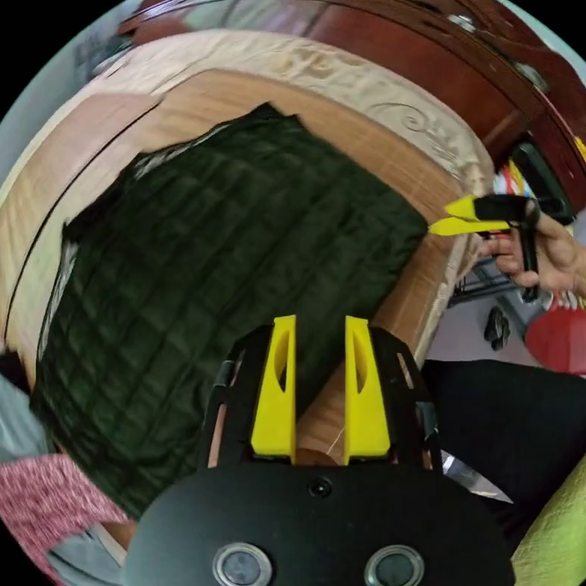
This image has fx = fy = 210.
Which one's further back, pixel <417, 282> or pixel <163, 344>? Pixel <417, 282>.
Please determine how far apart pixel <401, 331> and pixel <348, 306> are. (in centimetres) 9.1 centimetres.
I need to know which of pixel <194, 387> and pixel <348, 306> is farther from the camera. Pixel <348, 306>.
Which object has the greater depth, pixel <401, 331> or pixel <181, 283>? Pixel <401, 331>.
